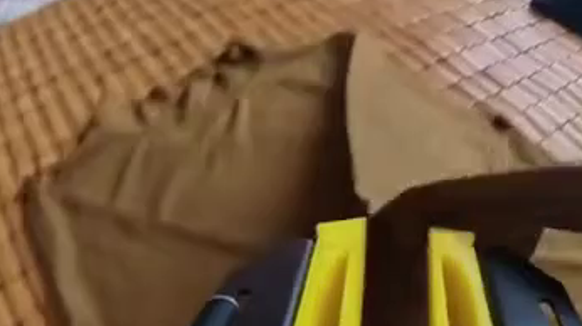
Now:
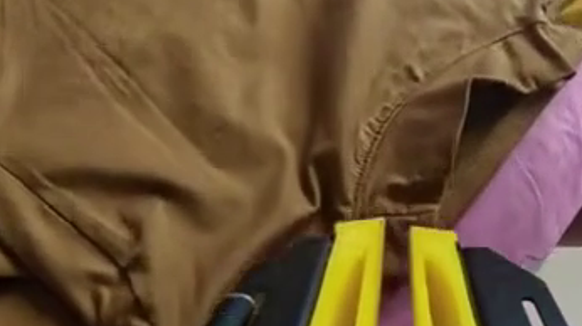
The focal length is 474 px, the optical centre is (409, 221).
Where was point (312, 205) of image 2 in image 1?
out of view
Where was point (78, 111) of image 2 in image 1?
out of view
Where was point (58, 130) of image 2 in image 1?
out of view
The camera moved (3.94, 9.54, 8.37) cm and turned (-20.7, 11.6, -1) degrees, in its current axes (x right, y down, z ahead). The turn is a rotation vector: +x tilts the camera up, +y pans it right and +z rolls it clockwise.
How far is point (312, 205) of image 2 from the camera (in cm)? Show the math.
Match in image 1: out of view, so can't triangulate
Estimated depth ≈ 21.0 cm
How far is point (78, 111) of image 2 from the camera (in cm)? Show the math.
Match in image 1: out of view, so can't triangulate
Estimated depth ≈ 18.2 cm
